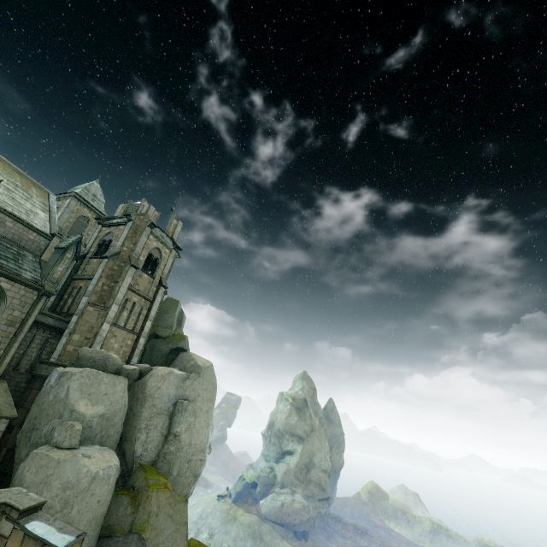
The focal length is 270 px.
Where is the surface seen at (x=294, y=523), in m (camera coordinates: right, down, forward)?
(3.57, 42.65, 46.66)

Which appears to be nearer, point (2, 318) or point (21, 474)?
point (21, 474)

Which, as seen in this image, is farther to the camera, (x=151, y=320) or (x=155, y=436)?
(x=151, y=320)

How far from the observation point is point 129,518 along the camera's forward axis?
53.0 ft

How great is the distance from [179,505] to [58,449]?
8.29 m

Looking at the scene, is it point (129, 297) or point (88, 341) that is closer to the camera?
point (88, 341)

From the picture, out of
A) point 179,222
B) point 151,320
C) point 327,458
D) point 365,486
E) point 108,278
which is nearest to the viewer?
point 108,278

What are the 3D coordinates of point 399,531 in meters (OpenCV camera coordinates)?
(28.52, 58.30, 61.88)

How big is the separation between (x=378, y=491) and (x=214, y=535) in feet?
155

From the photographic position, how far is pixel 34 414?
56.6 feet

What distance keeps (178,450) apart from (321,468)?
47.3 meters

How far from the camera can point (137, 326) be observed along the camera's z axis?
25.9 m

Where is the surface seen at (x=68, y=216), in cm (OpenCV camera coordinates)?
(-2605, -723, 3481)

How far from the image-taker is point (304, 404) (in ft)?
215

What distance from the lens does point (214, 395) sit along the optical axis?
2667 cm

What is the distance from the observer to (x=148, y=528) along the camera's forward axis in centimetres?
1587

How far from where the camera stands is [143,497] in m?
17.0

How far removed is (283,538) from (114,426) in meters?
44.5

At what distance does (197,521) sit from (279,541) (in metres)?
14.2

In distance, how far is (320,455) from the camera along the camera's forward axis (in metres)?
59.1

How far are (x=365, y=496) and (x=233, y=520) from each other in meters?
40.1

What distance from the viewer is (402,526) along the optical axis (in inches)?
2472

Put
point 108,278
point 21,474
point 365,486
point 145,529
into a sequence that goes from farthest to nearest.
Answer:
point 365,486 > point 108,278 > point 145,529 > point 21,474
